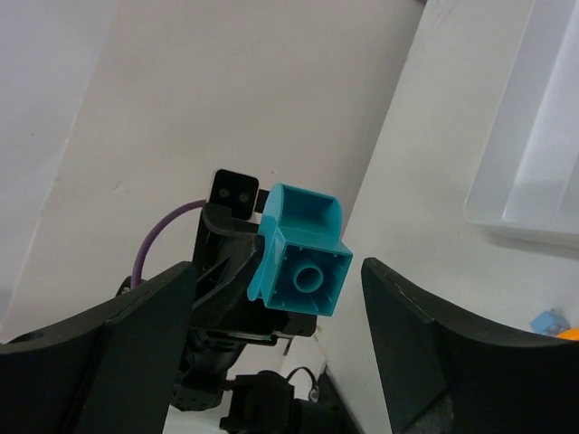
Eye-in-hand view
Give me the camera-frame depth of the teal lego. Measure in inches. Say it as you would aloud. six inches
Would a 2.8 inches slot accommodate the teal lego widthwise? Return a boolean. true
